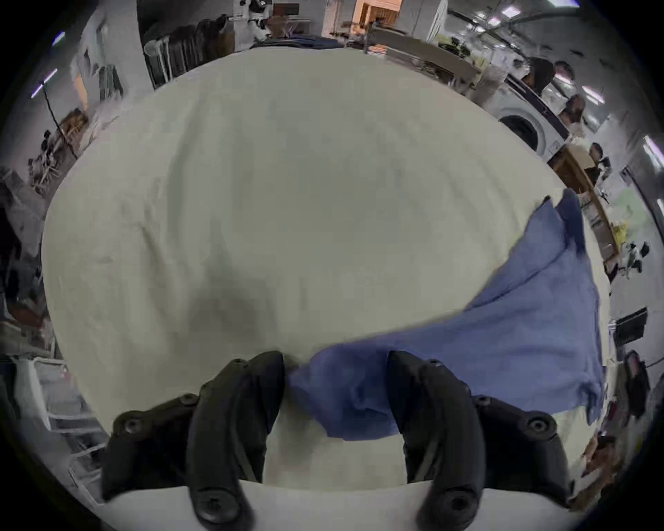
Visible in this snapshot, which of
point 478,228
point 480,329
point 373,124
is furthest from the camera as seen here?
point 373,124

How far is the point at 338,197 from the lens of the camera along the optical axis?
142 millimetres

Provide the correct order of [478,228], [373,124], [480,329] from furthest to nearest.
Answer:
[373,124] → [478,228] → [480,329]

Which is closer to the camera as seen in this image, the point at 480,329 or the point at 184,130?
the point at 480,329

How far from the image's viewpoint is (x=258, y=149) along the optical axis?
0.152m

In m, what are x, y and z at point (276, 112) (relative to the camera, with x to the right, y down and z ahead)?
(-0.064, -0.178, 0.177)

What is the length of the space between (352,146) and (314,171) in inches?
2.09

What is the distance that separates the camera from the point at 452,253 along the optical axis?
0.140 m

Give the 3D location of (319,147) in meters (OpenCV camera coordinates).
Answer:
(-0.012, -0.109, 0.159)

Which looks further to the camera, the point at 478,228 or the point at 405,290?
the point at 478,228

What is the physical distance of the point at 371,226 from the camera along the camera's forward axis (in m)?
0.137

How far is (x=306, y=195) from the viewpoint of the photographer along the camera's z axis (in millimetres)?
140

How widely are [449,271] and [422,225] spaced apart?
0.139ft

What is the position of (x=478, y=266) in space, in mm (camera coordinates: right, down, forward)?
(126, 0, 140)

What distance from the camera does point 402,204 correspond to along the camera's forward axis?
0.147 m

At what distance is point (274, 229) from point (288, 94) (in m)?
0.222

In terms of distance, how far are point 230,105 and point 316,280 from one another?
0.853 ft

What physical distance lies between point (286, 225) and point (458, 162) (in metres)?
0.214

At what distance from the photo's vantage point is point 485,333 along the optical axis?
123 millimetres

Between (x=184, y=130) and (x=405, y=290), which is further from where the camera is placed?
(x=184, y=130)

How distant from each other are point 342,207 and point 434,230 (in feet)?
0.251

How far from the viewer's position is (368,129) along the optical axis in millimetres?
182

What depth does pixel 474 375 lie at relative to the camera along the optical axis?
0.113 meters
